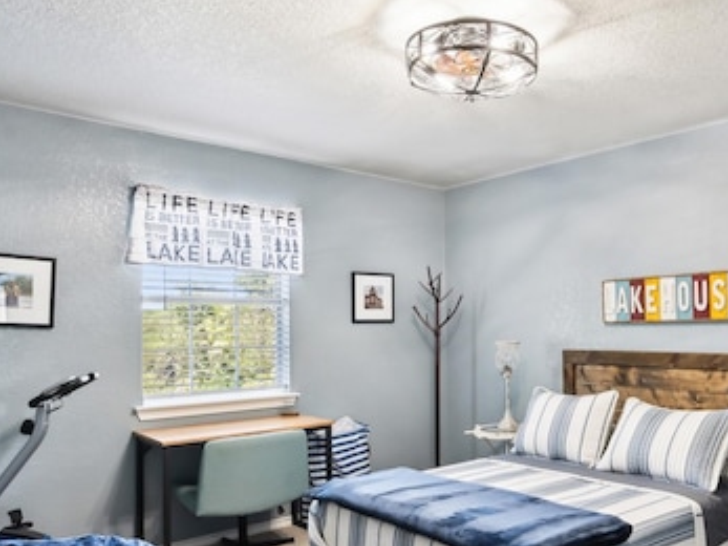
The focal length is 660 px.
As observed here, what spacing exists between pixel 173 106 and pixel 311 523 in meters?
2.30

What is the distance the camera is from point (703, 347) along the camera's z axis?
3.56 meters

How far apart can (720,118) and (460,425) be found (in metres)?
3.03

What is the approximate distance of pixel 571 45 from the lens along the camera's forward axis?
2.76 metres

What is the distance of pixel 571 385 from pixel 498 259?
1.20 metres

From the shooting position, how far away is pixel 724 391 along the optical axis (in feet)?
11.1

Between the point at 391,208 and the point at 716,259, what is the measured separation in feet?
8.40

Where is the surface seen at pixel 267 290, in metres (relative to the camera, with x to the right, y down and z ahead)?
(-0.64, 0.14, 4.74)

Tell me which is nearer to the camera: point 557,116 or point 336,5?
point 336,5

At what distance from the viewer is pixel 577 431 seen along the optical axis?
357cm

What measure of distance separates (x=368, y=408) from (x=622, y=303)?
2090 millimetres

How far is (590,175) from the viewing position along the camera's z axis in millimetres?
4338

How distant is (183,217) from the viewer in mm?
4353

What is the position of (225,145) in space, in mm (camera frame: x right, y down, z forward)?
(-860, -807, 4553)

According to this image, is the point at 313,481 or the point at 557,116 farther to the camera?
the point at 313,481

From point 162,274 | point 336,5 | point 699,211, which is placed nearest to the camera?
point 336,5

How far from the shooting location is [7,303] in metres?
3.83

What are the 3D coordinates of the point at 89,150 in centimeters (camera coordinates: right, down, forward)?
(-152, -68, 413)

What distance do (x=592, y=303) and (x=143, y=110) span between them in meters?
2.93

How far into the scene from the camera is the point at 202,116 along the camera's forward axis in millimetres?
3961

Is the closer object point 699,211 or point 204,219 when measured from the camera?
point 699,211

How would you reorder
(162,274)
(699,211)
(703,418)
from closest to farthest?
(703,418) → (699,211) → (162,274)

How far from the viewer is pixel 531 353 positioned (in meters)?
4.68
